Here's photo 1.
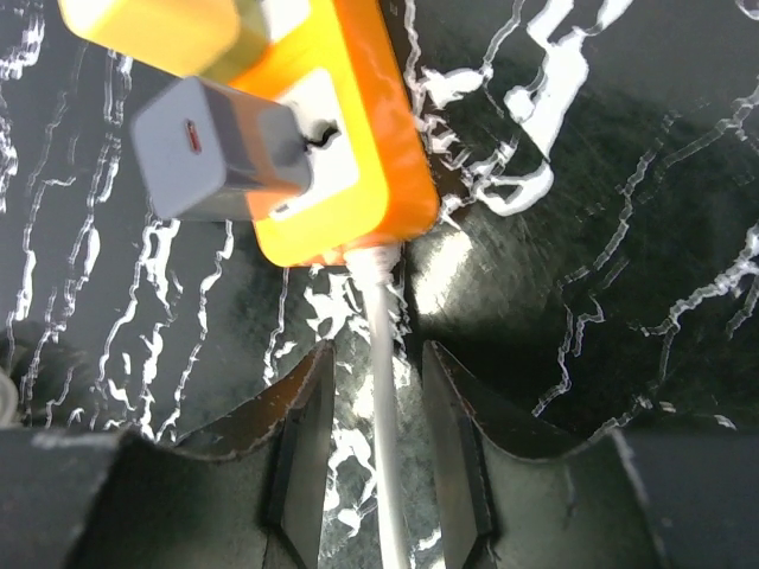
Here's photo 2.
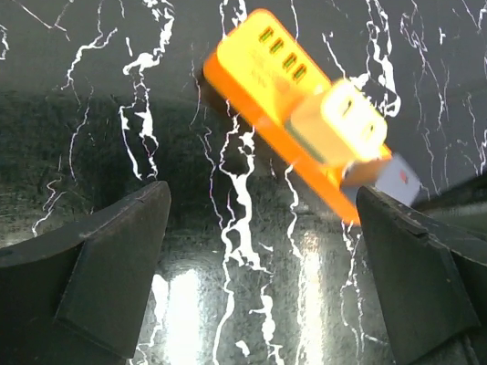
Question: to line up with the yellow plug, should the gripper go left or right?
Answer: right

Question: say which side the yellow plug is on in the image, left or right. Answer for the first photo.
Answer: left

